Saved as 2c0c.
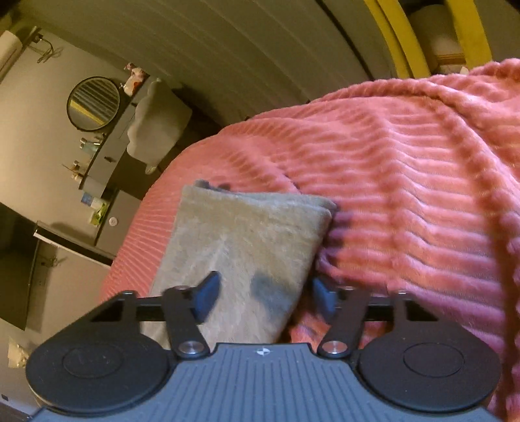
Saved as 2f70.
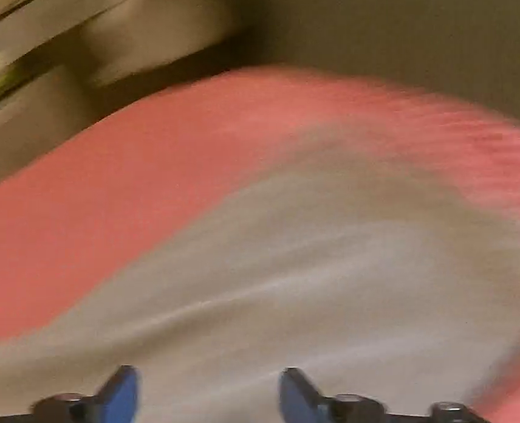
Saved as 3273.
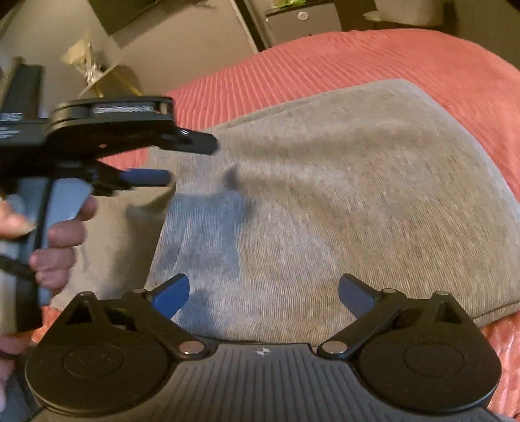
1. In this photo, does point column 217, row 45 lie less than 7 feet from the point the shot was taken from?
yes
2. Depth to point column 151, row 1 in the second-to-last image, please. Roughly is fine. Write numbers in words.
four feet
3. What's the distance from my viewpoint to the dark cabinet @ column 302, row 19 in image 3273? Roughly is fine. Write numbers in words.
three feet
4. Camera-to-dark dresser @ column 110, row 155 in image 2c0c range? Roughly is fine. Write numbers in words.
four feet
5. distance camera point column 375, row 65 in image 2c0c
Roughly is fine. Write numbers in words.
two feet
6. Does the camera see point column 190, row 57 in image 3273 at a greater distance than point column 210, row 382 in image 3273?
yes
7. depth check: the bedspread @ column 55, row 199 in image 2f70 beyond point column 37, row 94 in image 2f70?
no
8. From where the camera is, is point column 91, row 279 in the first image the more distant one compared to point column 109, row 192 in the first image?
yes
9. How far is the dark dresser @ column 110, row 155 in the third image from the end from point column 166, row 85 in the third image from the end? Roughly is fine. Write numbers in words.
two feet
